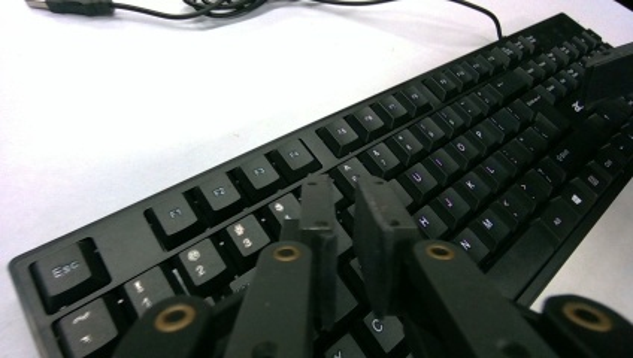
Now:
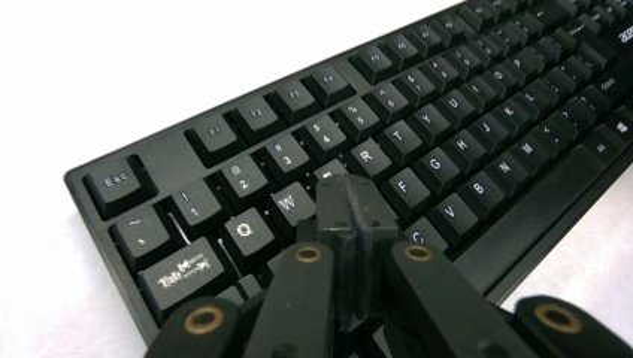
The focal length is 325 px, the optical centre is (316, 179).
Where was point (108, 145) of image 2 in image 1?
[65, 219]
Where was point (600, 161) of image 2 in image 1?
[557, 235]
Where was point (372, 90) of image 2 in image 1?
[337, 164]
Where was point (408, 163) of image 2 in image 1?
hidden
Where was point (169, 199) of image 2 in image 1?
[121, 289]
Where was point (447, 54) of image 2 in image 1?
[412, 126]
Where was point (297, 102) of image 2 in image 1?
[261, 179]
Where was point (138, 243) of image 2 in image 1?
[81, 342]
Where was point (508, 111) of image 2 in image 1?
[469, 184]
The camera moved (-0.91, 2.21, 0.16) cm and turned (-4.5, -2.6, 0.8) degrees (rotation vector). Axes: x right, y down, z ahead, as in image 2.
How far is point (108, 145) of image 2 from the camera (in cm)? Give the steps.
In image 1: (65, 219)
Lens distortion: small
With the camera's turn undone = (65, 219) rotated by (4.5, 2.6, -0.8) degrees = (90, 196)
Parallax in y = 196 - 145 = 51 px
Pixels from centre = 196 - 179 = 17 px
Depth = (focal length * move down - pixels from centre * move ahead) / parallax = (325 * 2.21 - 17 * 0.16) / 51 = (718.25 - 2.72) / 51 = 715.53 / 51 = 14.0 cm
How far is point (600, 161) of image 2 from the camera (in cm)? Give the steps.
In image 1: (557, 235)
Lens distortion: small
With the camera's turn undone = (557, 235) rotated by (4.5, 2.6, -0.8) degrees = (579, 207)
Parallax in y = 207 - 161 = 46 px
Pixels from centre = 207 - 179 = 28 px
Depth = (focal length * move down - pixels from centre * move ahead) / parallax = (325 * 2.21 - 28 * 0.16) / 46 = (718.25 - 4.48) / 46 = 713.77 / 46 = 15.5 cm
